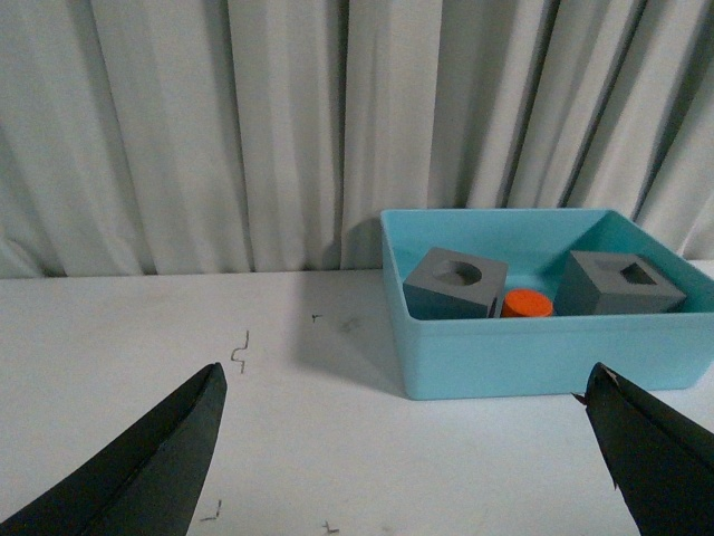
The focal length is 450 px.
Seen from the camera, the square-recess cube seen at [600, 284] lies at a depth of forty-six centimetres.
Compared with the jaws, the square-recess cube seen at [600, 284] is off to the right.
Relative to my fingers, the blue box seen at [476, 357] is on my right.
To be level with the blue box seen at [476, 357], the gripper must still advance twenty-three centimetres.
